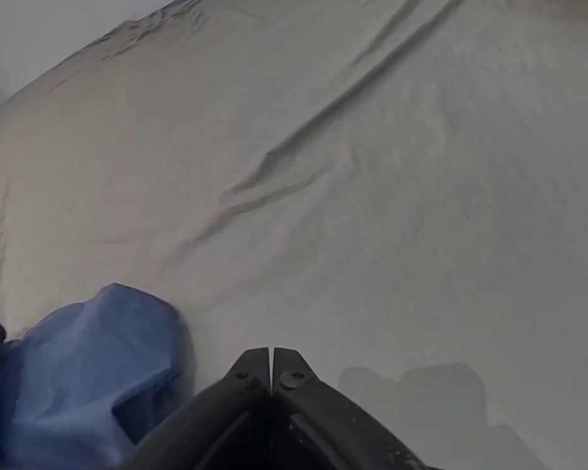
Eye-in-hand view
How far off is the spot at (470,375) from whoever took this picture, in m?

Around 0.196 m.

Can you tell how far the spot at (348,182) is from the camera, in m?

Somewhere near 0.320 m.

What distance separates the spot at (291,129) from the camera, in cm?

The depth is 39.2 cm.

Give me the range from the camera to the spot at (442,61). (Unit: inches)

About 15.5 in.

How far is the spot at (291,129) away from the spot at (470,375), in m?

I'd say 0.306 m.

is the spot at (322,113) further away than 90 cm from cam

nope

